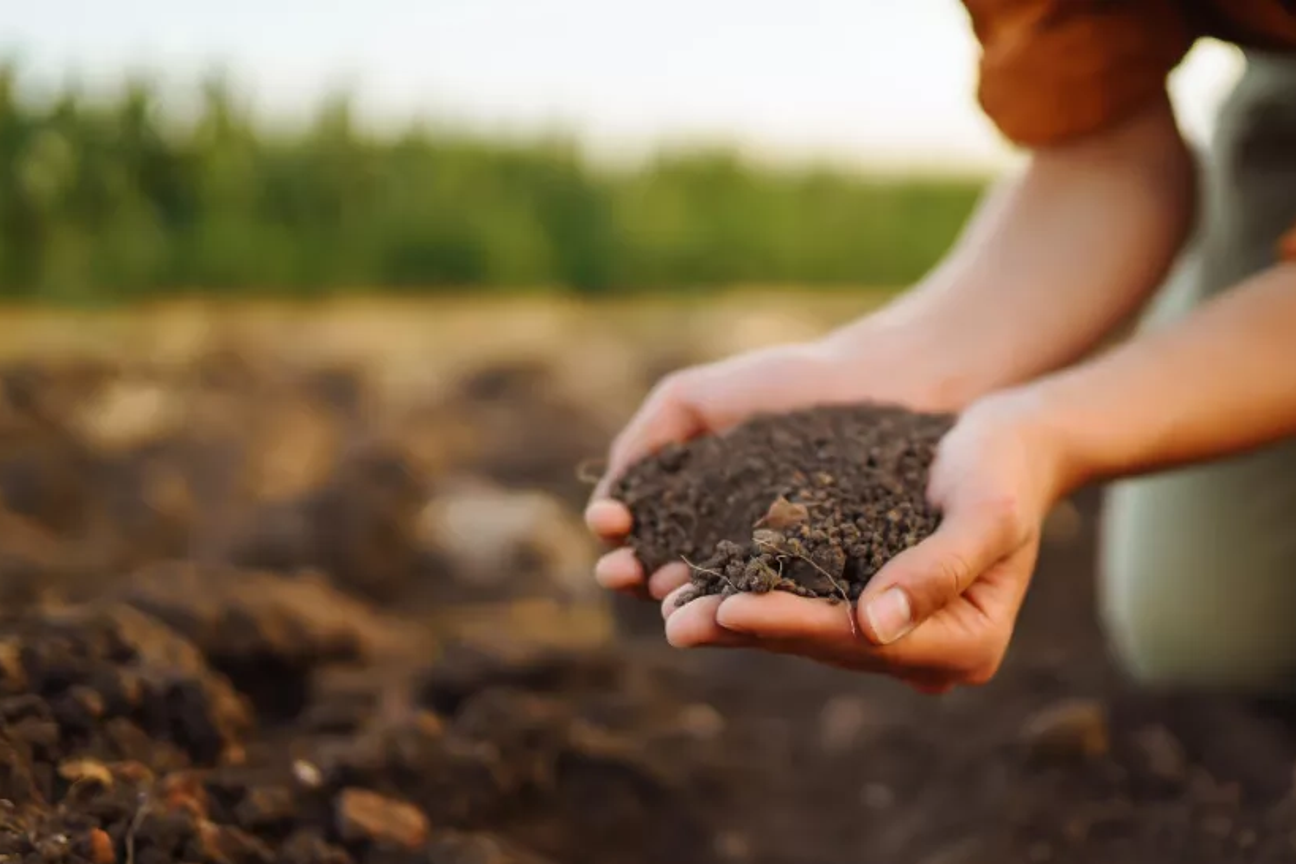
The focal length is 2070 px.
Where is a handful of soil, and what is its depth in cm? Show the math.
Pixel: (788, 500)
Endpoints: (635, 529), (924, 477)
Size in the image = √((924 - 635)² + (529 - 477)²) = 294 px
Physical size ≈ 13.0 cm
Depth = focal length · physical size / size in the image = 2070 · 13.0 / 294 = 91.5 cm
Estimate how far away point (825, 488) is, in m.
0.903
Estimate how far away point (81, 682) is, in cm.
97.7
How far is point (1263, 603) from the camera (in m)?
1.286
